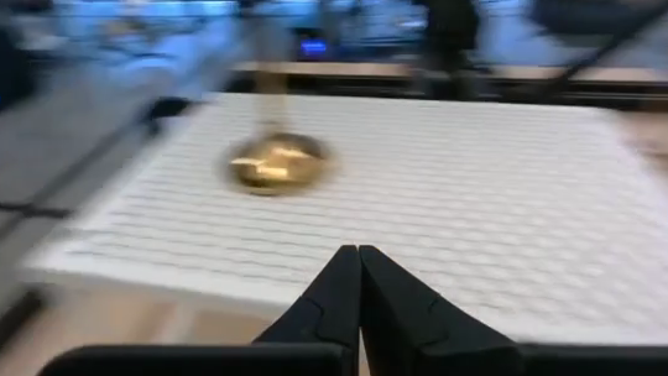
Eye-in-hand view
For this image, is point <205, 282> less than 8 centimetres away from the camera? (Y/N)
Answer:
N
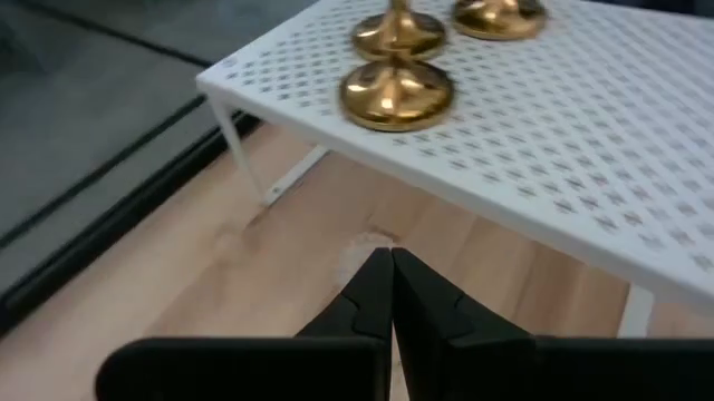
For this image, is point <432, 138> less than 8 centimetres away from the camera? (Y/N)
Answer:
N
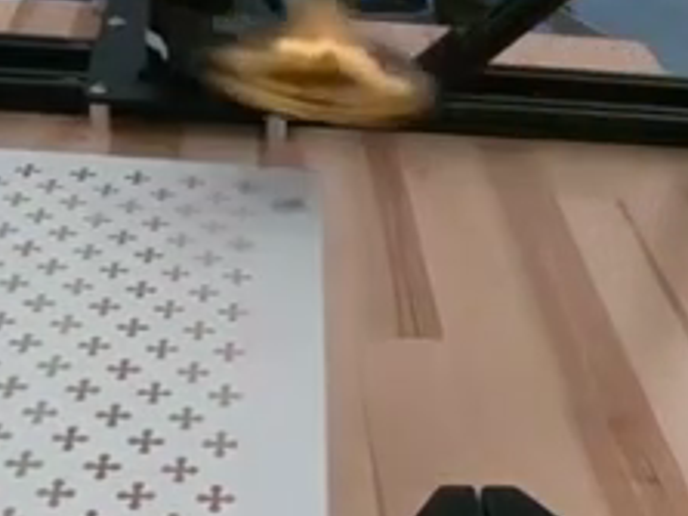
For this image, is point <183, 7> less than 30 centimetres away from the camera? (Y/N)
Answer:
N
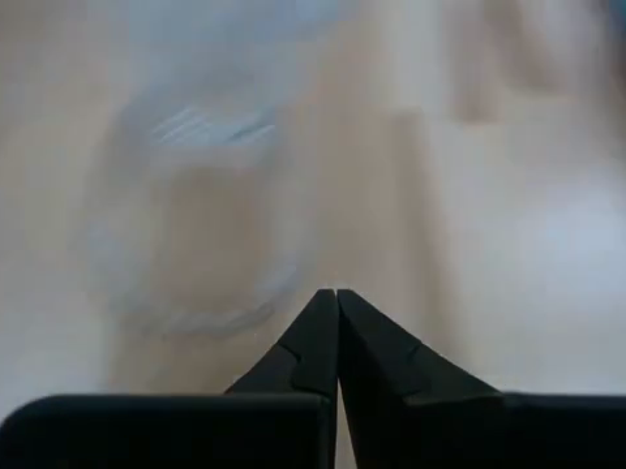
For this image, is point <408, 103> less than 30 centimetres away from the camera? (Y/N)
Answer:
Y
